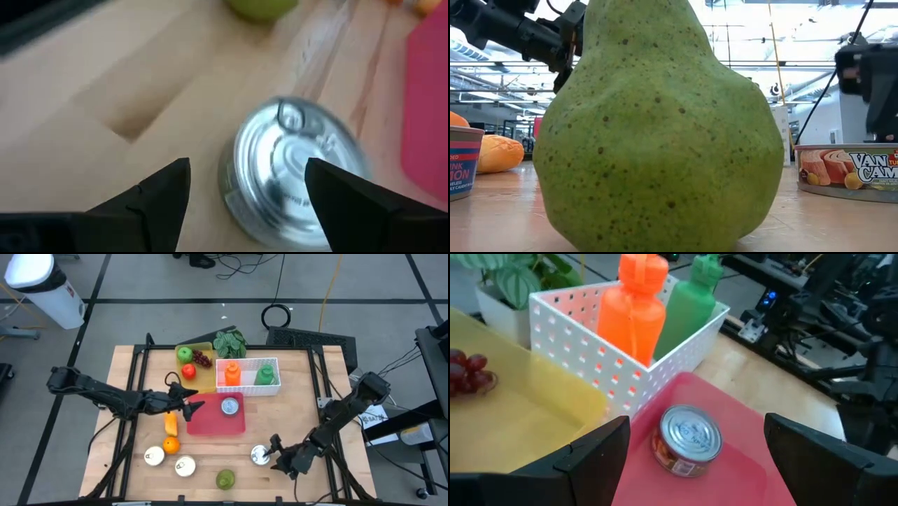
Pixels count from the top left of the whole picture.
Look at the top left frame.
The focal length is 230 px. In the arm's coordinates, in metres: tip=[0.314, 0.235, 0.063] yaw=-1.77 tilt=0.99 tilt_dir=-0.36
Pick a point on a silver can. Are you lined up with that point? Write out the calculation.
Silver can: at (294, 177)
Spot straight below the gripper: (241, 171)
Error right in the picture ~ 0.029 m
Error up in the picture ~ -0.001 m
Picture right, in the arm's axes = (cos(yaw), sin(yaw)) = (cos(-1.77), sin(-1.77)) = (-0.198, -0.980)
Picture up, in the arm's axes = (-sin(yaw), cos(yaw)) = (0.980, -0.198)
Move = error right * picture right + error up * picture up = 0.029 * (-0.198, -0.980) + (-0.001) * (0.980, -0.198) = (-0.007, -0.028) m
Target = tip + move = (0.314, 0.235) + (-0.007, -0.028) = (0.307, 0.207) m
Distance to move = sqrt((-0.007)**2 + (-0.028)**2) = 0.029 m
Lined up (within 0.02 m)? 0.029 >= 0.02, so no
